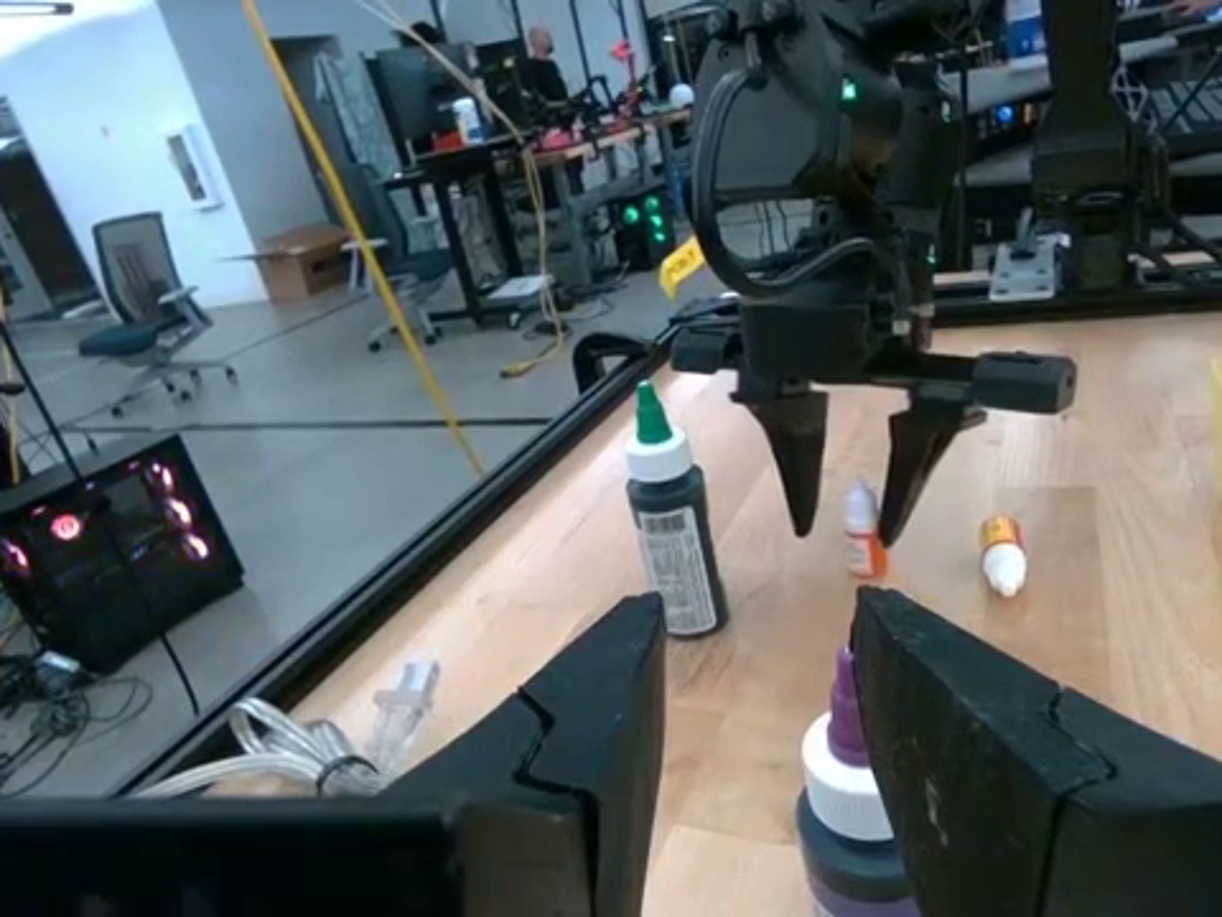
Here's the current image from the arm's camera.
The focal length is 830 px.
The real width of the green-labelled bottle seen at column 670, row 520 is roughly 3.2 cm.
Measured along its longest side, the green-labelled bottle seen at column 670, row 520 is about 12.1 cm.
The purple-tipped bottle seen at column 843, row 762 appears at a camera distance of 21.4 cm.
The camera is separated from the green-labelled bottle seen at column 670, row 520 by 35.9 cm.
